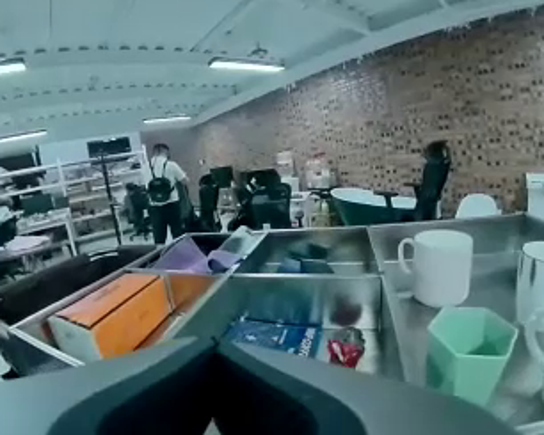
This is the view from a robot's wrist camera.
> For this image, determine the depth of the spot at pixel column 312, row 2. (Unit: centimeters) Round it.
232 centimeters
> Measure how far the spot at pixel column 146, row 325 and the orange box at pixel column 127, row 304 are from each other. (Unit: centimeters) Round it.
5 centimeters
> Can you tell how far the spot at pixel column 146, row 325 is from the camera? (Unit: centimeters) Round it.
37 centimeters
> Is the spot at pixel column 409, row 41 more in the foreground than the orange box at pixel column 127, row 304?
no
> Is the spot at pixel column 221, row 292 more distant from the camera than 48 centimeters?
no
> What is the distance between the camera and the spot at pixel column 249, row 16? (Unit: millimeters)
2630 millimeters
